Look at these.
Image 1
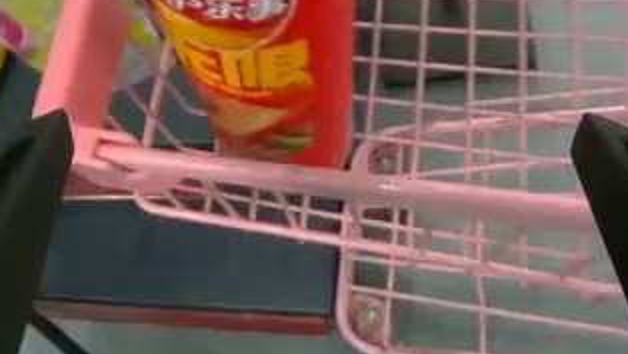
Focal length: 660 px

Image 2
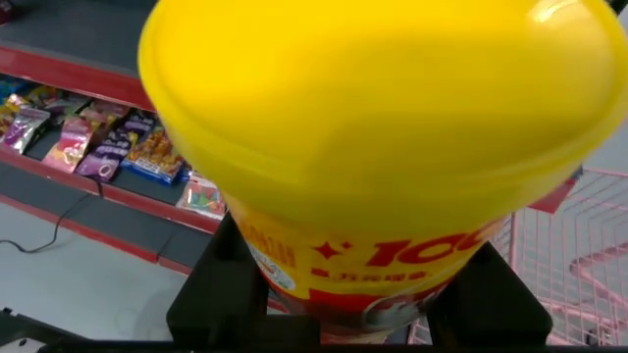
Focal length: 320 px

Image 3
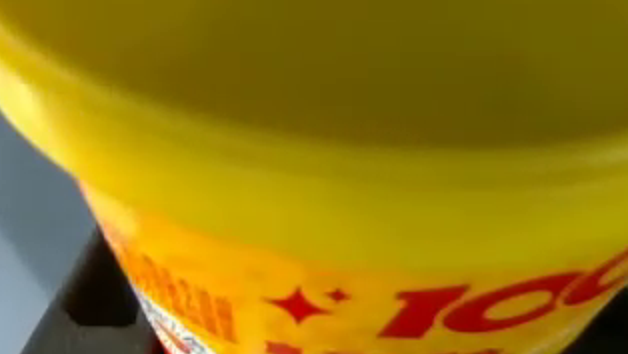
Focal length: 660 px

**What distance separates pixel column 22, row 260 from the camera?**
27.3 cm

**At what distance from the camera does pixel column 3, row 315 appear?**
26.0 cm

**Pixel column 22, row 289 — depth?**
26.6 cm

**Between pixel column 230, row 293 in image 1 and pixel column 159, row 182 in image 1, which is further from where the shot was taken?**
Pixel column 230, row 293 in image 1

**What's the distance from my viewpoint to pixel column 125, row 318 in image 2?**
111.0 cm

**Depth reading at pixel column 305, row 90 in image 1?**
22.5 cm

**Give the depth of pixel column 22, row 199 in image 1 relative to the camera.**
9.5 cm

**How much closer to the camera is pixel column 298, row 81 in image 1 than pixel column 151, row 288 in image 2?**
92.8 cm

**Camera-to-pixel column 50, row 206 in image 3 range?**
28.8 cm

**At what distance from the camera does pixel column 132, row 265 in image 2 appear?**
118.9 cm

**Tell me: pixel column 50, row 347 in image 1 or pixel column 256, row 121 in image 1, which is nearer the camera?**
Pixel column 256, row 121 in image 1

